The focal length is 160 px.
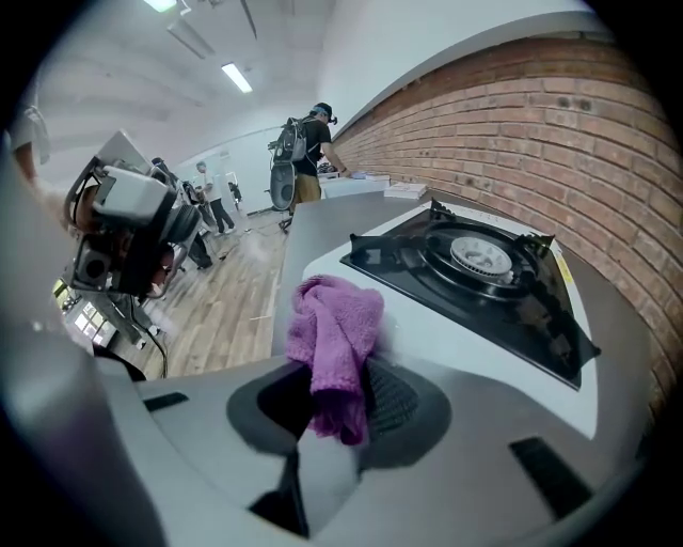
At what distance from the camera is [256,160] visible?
3319 millimetres

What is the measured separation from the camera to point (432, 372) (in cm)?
7.4

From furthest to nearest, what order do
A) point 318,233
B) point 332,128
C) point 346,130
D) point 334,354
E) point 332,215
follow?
point 332,128 > point 346,130 > point 332,215 > point 318,233 > point 334,354

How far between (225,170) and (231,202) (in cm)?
86.7

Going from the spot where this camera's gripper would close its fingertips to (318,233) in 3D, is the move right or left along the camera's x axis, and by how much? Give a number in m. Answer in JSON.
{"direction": "left", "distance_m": 0.053}

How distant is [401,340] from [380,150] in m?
1.75

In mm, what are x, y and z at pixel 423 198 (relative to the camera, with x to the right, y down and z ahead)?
(390, -336, 671)

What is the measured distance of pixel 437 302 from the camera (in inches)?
4.00

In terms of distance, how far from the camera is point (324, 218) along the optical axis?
55.0 centimetres

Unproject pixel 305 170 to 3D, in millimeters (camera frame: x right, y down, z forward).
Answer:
(-315, -913, 1327)

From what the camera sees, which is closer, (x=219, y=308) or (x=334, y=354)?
(x=334, y=354)

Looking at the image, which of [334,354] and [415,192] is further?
[415,192]

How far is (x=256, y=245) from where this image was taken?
7.794ft

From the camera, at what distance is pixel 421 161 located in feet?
2.84

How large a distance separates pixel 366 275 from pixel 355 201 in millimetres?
657

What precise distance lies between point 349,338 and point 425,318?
0.05 meters

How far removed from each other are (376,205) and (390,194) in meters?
0.19

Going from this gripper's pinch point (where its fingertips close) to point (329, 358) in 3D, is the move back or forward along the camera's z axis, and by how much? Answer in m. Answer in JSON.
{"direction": "back", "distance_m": 0.026}

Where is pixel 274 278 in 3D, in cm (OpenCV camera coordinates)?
(-67.6, 8.9, 159.7)

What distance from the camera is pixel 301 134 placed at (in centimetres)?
112.0

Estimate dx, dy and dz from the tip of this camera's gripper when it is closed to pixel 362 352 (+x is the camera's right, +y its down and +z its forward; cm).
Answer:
(2.0, -0.6, -2.1)

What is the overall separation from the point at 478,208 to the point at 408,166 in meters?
0.71

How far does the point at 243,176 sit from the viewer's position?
347.2cm

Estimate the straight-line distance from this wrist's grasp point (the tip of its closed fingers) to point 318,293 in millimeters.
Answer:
38

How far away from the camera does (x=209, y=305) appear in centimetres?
134.3

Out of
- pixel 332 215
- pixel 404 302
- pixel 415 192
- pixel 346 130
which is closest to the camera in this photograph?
pixel 404 302

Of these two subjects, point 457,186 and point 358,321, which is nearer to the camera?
point 358,321
